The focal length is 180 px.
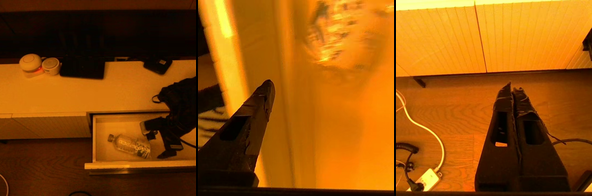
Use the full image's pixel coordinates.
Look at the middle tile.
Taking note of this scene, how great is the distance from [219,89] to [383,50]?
24.32 inches

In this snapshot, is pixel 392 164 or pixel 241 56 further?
pixel 392 164

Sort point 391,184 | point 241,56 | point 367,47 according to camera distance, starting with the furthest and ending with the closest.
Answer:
point 391,184 > point 367,47 > point 241,56

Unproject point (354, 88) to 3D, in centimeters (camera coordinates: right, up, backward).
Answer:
(7.6, 1.3, -22.0)

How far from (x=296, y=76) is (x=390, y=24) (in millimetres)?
121

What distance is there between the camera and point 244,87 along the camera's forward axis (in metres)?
0.136

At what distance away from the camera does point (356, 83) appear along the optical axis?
0.216 meters

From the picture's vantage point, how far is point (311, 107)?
24.6cm

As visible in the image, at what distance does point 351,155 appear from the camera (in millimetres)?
267

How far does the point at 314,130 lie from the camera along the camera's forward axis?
263 mm

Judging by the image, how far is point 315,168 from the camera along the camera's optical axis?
0.293 metres

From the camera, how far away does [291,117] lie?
22.9cm

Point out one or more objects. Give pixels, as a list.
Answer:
- blurred bottle [338,35]

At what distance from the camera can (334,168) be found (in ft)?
0.944

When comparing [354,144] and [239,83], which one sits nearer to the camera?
[239,83]

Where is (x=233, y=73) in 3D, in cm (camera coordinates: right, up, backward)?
(-4.3, 1.7, -13.1)

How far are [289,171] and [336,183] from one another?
0.394ft

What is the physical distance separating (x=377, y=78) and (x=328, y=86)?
6.3 centimetres
